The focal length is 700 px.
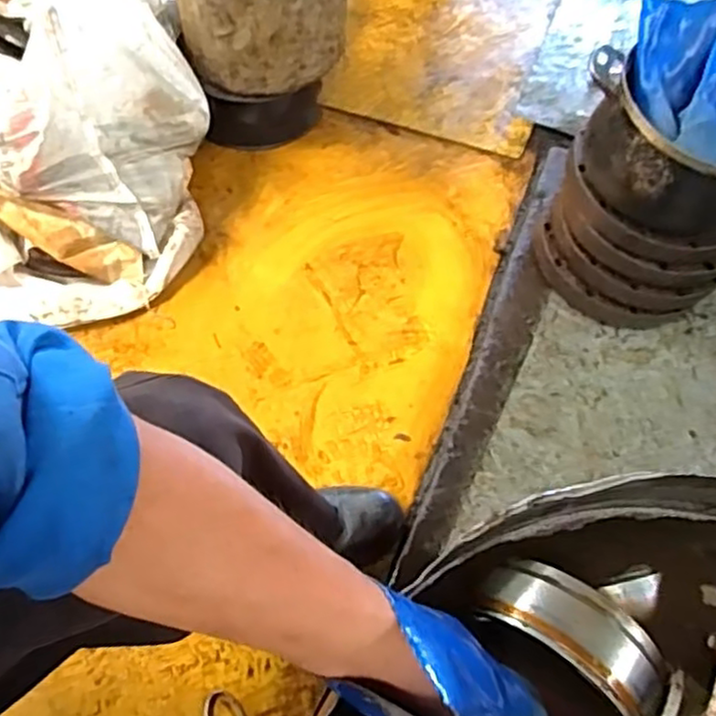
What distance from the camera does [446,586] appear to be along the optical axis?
0.518 metres

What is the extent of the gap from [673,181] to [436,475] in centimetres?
44.6

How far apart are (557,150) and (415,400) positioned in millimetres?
534

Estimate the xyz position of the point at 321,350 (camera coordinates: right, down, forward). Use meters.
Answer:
(-0.061, -0.008, 1.067)

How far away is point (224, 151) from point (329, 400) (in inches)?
21.30

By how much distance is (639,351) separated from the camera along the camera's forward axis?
1076 millimetres

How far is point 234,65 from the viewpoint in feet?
3.804

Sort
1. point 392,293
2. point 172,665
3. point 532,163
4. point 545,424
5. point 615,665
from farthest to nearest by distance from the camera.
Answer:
1. point 532,163
2. point 392,293
3. point 545,424
4. point 172,665
5. point 615,665

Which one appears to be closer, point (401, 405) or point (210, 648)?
point (210, 648)

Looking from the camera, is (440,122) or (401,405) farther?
(440,122)

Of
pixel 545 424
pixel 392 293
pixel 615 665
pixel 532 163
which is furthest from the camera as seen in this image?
pixel 532 163

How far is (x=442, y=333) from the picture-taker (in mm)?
1091

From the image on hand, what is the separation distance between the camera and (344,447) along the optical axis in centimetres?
98.4

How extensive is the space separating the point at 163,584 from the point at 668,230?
850 millimetres

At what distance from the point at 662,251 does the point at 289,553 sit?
2.633 ft

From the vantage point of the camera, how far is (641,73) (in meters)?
0.934

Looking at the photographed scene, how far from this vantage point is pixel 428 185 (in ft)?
4.128

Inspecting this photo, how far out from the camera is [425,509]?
0.923 m

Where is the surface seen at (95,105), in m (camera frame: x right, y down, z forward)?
(-0.387, -0.365, 1.011)

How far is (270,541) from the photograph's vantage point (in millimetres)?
336

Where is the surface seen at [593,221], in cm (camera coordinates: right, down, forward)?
(30.7, -17.7, 100.9)

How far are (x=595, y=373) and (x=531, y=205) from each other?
32.2cm

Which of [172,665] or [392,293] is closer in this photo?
[172,665]
